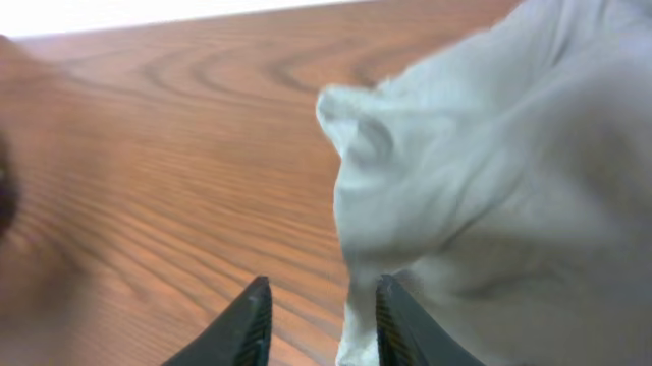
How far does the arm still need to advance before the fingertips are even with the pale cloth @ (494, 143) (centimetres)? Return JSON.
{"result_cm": 14.5}

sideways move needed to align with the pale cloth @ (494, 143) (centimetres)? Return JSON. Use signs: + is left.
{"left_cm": -11.6}

